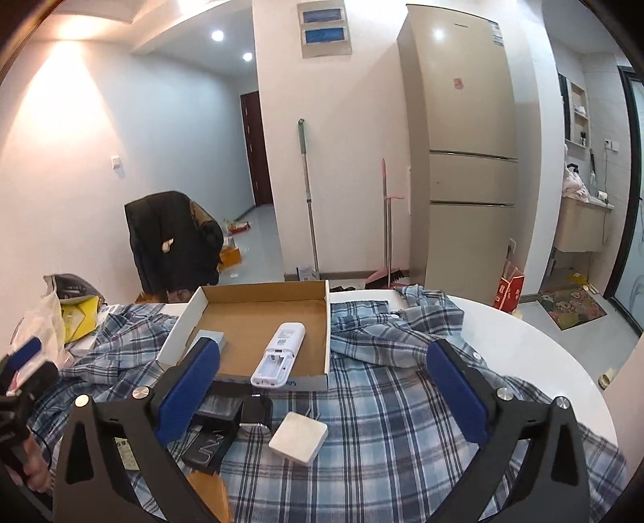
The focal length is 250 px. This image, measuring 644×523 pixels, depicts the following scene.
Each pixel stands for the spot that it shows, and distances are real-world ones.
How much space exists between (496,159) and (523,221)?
1.836ft

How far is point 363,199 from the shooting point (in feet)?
5.169

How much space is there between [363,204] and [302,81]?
0.934 meters

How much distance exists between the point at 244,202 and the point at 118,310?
373.6 cm

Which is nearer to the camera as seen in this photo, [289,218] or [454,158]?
[454,158]

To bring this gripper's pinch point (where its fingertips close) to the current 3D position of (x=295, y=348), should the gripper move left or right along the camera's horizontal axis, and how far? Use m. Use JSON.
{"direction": "left", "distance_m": 0.032}

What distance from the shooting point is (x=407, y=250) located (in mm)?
1701

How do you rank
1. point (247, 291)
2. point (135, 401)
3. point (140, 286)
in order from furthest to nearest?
point (140, 286)
point (247, 291)
point (135, 401)

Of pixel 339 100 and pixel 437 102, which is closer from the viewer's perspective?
pixel 437 102

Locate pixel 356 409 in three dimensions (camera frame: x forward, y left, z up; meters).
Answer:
(0.247, -0.040, -0.160)

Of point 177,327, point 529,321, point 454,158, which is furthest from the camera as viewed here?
point 529,321

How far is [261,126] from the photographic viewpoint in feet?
11.925

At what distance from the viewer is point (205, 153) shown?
269.1 centimetres

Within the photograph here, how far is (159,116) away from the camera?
1.735 m

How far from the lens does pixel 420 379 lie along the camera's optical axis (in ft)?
0.876

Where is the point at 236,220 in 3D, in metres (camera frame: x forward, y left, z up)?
(3.625, 1.310, 0.748)

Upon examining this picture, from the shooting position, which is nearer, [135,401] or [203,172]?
[135,401]

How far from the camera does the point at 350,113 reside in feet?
4.351

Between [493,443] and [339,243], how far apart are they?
1.723 m

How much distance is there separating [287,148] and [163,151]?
4.888ft

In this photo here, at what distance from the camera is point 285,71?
4.007 feet

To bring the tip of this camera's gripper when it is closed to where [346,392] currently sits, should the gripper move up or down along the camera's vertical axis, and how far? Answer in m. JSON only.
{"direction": "down", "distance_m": 0.112}

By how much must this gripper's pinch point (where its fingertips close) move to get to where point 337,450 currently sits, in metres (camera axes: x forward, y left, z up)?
(0.074, -0.015, -0.150)

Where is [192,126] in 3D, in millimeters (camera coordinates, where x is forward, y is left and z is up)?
(2337, 1543, 1711)

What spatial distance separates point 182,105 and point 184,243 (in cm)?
203.9

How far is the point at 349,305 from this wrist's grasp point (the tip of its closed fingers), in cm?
29.5

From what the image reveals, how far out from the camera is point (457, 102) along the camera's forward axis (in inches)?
32.08
